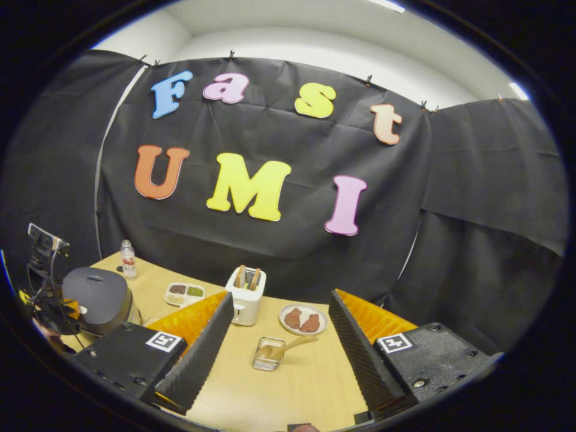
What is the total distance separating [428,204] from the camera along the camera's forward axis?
849 mm

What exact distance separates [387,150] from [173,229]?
1199mm

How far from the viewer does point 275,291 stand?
0.918 meters

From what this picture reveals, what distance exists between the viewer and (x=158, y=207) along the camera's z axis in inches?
32.04

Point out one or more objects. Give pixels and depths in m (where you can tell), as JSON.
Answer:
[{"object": "cooker", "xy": [95, 306]}, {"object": "holder", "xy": [269, 353], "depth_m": 0.375}]

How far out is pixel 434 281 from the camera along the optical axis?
0.690 m

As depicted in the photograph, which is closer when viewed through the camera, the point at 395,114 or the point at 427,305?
the point at 427,305

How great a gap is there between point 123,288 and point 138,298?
0.939 ft

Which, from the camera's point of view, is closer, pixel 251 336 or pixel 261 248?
pixel 251 336

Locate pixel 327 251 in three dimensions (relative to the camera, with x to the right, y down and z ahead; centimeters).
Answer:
(19.1, 19.5, 90.8)

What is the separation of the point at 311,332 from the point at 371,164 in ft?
2.939

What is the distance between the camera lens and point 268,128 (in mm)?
847

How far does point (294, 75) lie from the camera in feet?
2.669

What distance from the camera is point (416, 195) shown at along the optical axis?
906 mm

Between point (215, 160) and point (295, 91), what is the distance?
592mm

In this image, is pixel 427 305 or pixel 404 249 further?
pixel 404 249

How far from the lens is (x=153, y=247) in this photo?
2.726 ft

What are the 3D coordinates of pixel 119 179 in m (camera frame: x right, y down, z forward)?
(-0.908, -0.233, 0.737)
